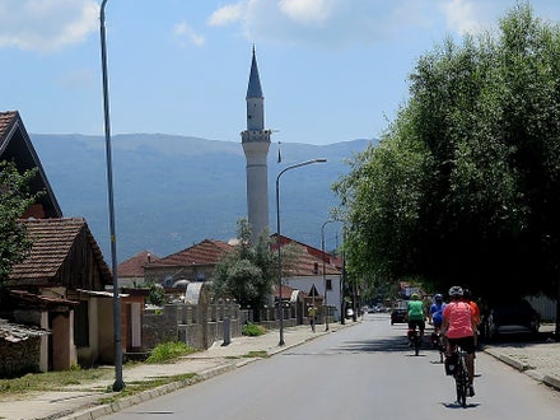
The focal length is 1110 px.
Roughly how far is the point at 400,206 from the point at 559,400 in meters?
23.9

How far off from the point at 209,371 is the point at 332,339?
30190mm

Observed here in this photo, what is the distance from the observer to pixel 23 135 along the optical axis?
117 feet

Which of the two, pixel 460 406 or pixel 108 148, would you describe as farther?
pixel 108 148

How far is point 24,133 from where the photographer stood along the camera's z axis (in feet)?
116

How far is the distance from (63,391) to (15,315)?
23.1 feet

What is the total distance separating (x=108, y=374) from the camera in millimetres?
28201

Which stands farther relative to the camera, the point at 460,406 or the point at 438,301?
the point at 438,301

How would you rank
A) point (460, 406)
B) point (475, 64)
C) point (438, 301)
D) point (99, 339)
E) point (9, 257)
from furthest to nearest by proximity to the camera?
point (475, 64)
point (99, 339)
point (438, 301)
point (9, 257)
point (460, 406)

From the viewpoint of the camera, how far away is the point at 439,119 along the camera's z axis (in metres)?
44.0

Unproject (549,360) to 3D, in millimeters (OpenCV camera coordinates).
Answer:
(6763, 3787, 27993)

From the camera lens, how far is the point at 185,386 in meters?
24.8

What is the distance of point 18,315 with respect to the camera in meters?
28.4

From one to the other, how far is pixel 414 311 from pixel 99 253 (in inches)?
434

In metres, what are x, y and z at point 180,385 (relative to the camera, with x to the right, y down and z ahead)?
(-2.21, 3.87, 24.63)

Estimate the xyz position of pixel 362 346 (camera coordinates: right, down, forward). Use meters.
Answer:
(3.31, 5.52, 44.92)

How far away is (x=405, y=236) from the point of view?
42.6 m

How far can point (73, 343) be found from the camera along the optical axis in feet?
103

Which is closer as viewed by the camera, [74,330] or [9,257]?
[9,257]

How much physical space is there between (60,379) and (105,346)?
1069cm

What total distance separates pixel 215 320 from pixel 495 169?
17071 mm

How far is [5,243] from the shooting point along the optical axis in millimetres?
22324

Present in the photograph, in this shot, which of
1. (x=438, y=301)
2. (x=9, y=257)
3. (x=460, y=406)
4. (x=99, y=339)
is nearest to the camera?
(x=460, y=406)
